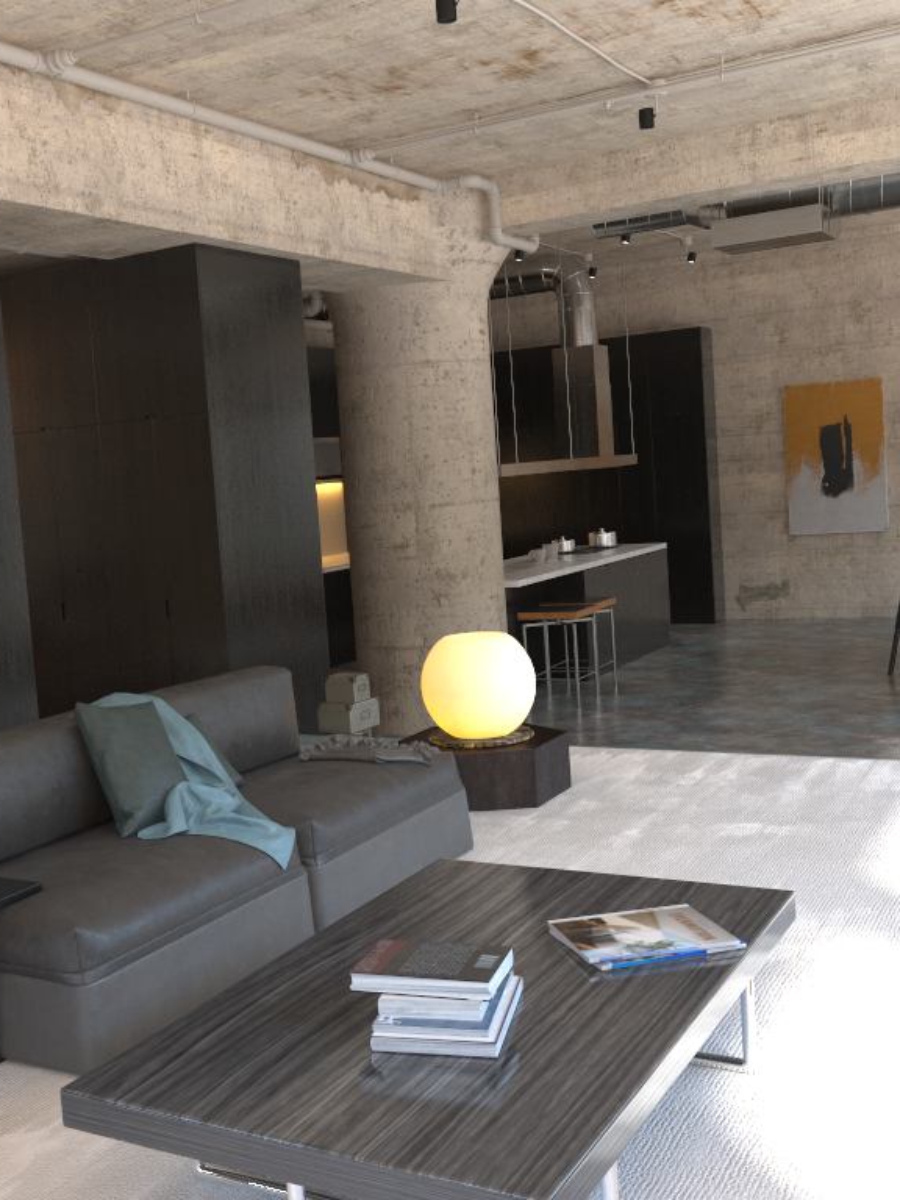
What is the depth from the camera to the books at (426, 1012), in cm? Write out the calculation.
Edge pixels: (378, 1000), (522, 1000)
True size across the view ≈ 26.7 cm
Apparent size = 522 − 378 = 144 px
Focal length ≈ 1390 px
Distance from the camera = focal length × true size / apparent size = 1390 × 26.7 / 144 = 257.7 cm
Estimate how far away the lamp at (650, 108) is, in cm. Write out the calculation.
Edge pixels: (657, 79), (643, 130)
True size across the view ≈ 27.0 cm
Apparent size = √((657 − 643)² + (130 − 79)²) = 53 px
Distance from the camera = focal length × true size / apparent size = 1390 × 27.0 / 53 = 708.1 cm
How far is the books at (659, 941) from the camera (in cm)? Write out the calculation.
Edge pixels: (548, 921), (745, 944)
True size across the view ≈ 41.7 cm
Apparent size = √((745 − 548)² + (944 − 921)²) = 198 px
Distance from the camera = focal length × true size / apparent size = 1390 × 41.7 / 198 = 292.7 cm
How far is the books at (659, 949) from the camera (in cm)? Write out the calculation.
Edge pixels: (569, 948), (745, 948)
True size across the view ≈ 37.0 cm
Apparent size = 745 − 569 = 176 px
Distance from the camera = focal length × true size / apparent size = 1390 × 37.0 / 176 = 292.2 cm
